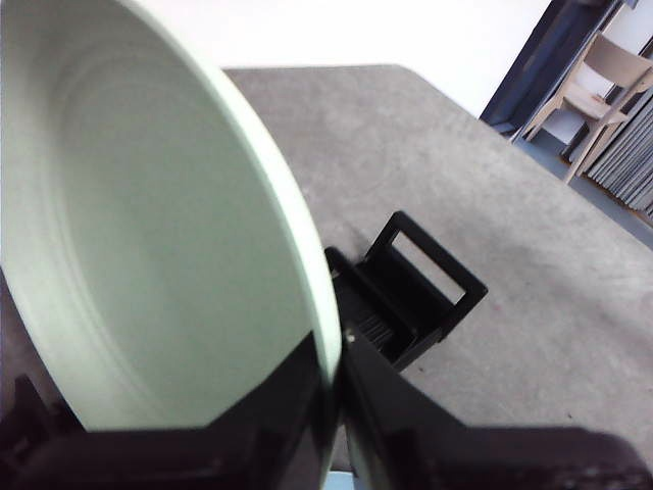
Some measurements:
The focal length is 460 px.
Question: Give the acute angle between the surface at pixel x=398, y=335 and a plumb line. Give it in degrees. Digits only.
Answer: 4

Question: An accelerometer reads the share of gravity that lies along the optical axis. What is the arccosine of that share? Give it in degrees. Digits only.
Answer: 50

